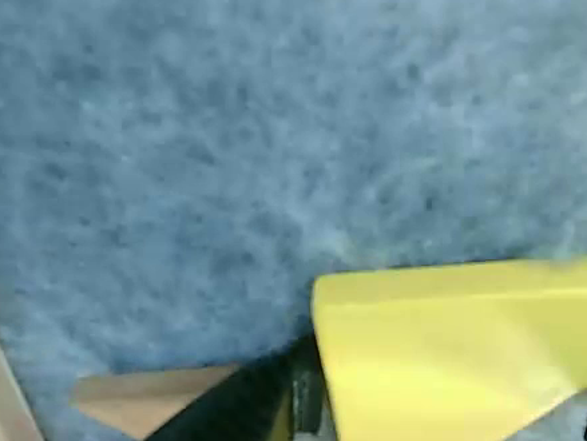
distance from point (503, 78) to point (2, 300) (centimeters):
9
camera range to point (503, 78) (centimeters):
8
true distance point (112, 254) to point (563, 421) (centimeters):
9
